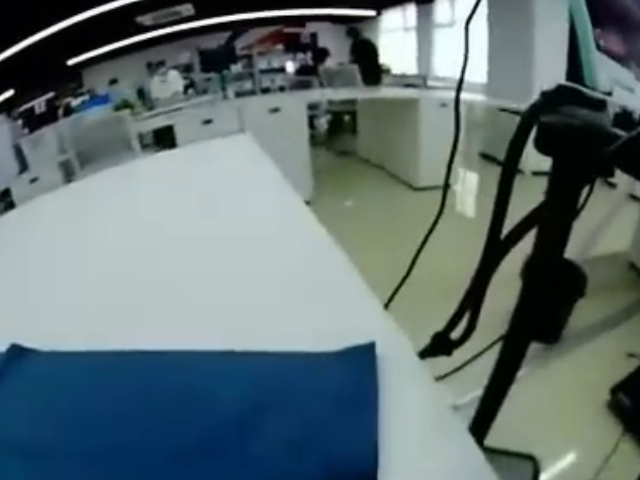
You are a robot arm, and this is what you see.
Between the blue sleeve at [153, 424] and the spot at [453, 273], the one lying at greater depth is the spot at [453, 273].
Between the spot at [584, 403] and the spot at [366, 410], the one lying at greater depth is the spot at [584, 403].
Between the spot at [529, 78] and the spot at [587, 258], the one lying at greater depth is the spot at [529, 78].
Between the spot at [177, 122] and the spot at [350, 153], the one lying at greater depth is the spot at [350, 153].
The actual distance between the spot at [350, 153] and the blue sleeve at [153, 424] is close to 3.51 m.
